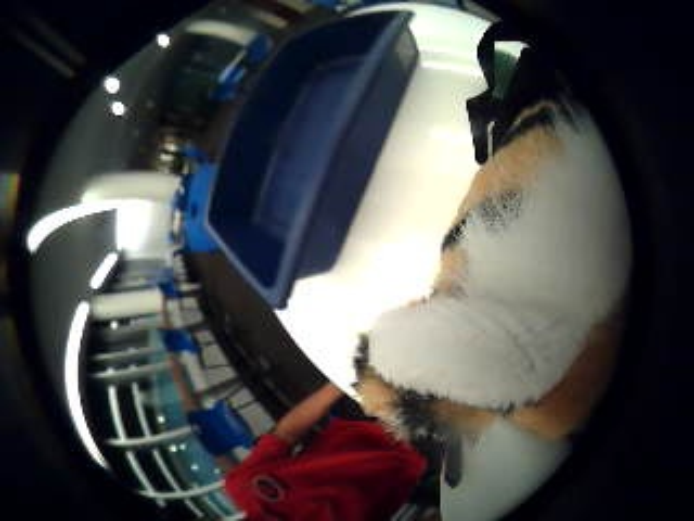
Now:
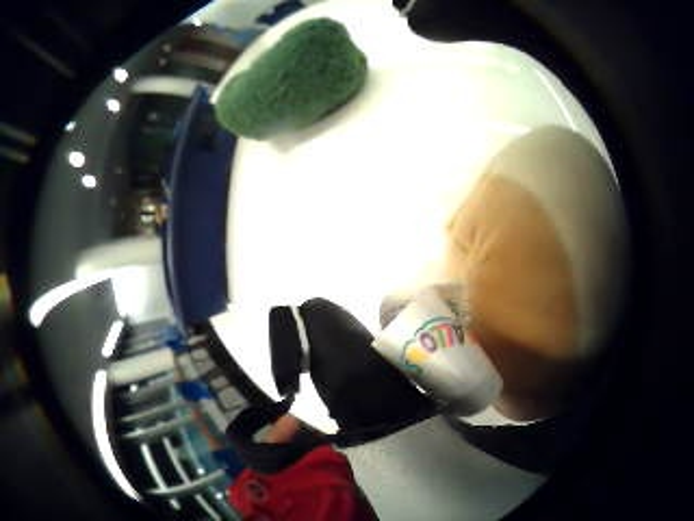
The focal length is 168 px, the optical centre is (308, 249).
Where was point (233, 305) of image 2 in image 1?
[347, 269]
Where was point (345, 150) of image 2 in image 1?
out of view
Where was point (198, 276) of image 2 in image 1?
[335, 215]
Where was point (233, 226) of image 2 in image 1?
[397, 165]
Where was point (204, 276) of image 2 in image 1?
[340, 218]
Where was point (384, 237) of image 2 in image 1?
out of view
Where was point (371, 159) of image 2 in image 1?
out of view
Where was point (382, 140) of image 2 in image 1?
out of view
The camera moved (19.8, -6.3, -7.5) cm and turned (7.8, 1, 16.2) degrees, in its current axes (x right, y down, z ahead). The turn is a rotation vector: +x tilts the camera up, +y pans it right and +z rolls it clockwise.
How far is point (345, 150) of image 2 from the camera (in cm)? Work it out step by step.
Same point in image 1: out of view, so can't triangulate
Estimated depth ~ 13.0 cm
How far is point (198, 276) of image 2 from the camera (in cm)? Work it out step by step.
Same point in image 1: (335, 215)
Lens distortion: too large to triangulate
Estimated depth ~ 24.4 cm
